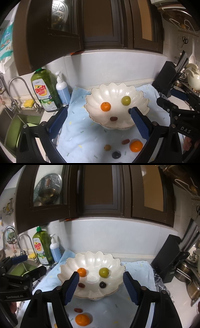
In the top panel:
closest to lens, the point at x=72, y=62 or the bowl at x=116, y=90: the point at x=72, y=62
closest to lens, the point at x=74, y=148 or the point at x=68, y=98: the point at x=74, y=148
closest to lens, the point at x=36, y=89 or the point at x=117, y=139: the point at x=117, y=139
distance between the point at x=155, y=119 and the bowl at x=116, y=90: 27.0 cm
Euclidean the point at x=68, y=98–the point at x=74, y=148: 25.1 cm
